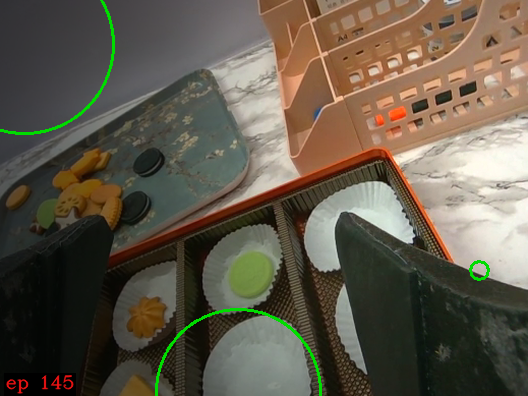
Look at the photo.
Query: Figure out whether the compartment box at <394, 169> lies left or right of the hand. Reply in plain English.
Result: In this image, the compartment box at <394, 169> sits on the gripper's right.
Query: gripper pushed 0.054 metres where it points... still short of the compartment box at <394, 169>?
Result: Yep
